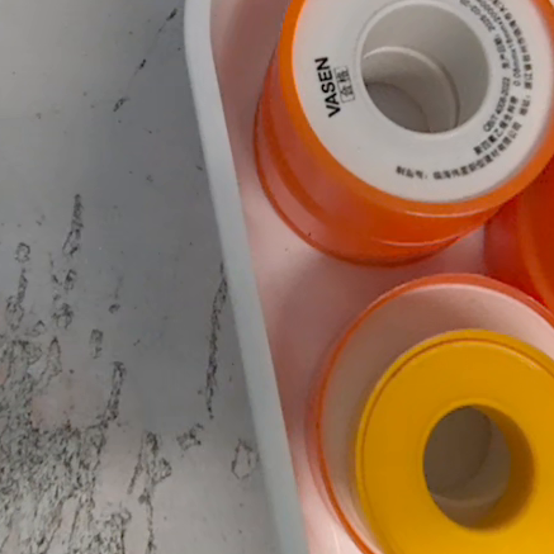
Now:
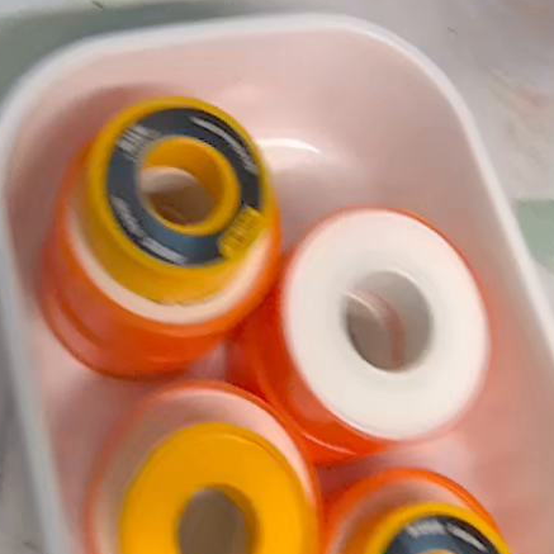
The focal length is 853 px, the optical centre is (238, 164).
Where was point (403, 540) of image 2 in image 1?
out of view
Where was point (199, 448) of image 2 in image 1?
[454, 359]
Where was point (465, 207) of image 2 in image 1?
out of view
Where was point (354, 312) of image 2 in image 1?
out of view
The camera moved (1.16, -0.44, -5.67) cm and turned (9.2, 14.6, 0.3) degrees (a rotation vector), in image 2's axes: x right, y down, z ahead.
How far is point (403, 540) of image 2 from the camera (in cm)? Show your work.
Match in image 1: out of view, so can't triangulate
Depth: about 25.6 cm
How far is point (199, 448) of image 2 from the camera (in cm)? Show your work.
Match in image 1: (454, 359)
Lens distortion: small, but non-square pixels can throw off triangulation
Depth: about 25.0 cm
